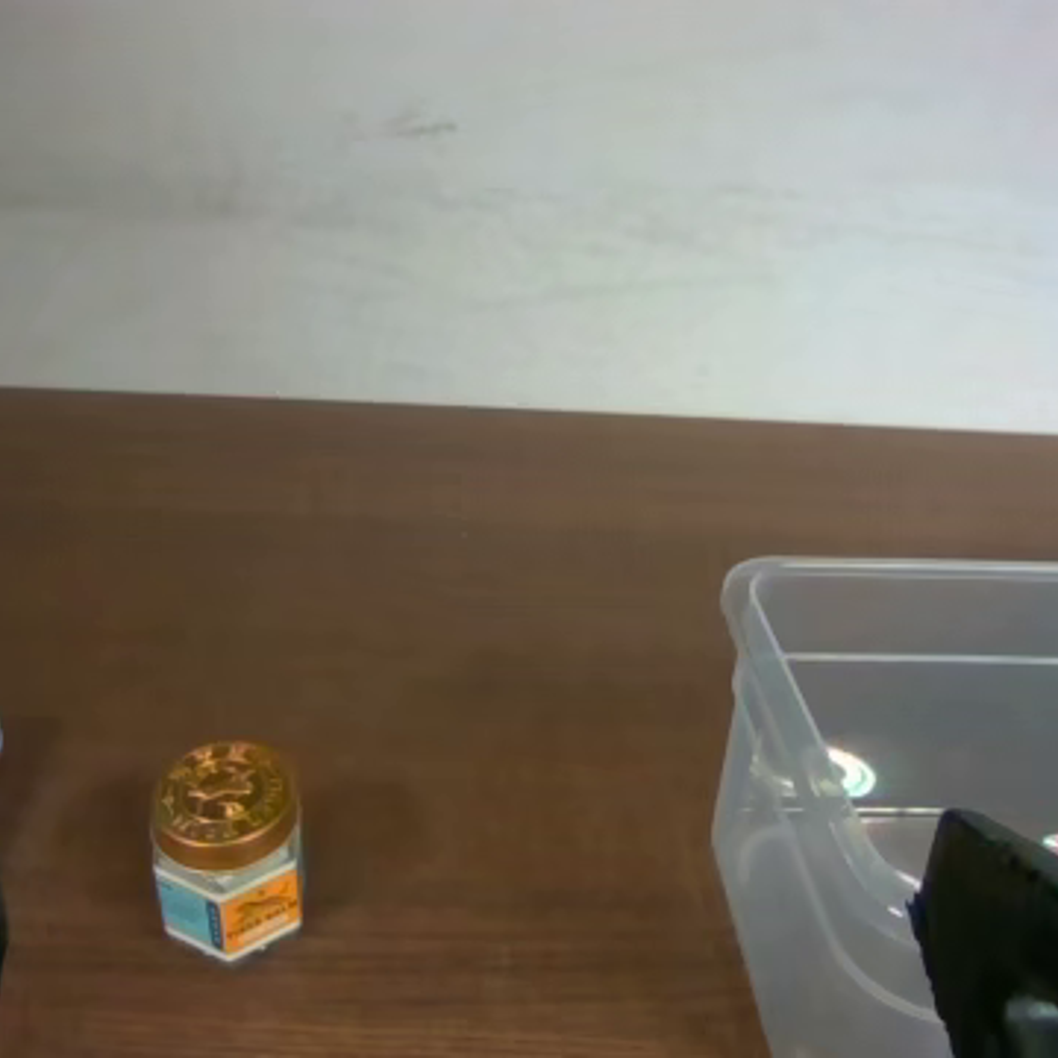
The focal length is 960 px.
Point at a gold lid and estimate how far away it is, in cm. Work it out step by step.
Pixel: (227, 783)
Edges: (155, 814), (295, 797)
Apparent size = √((295 - 155)² + (814 - 797)²) = 141 px
Actual size ≈ 3.8 cm
Distance = focal length · actual size / apparent size = 960 · 3.8 / 141 = 25.9 cm
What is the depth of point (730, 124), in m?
0.55
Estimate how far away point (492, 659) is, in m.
0.40
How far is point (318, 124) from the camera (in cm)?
55.1
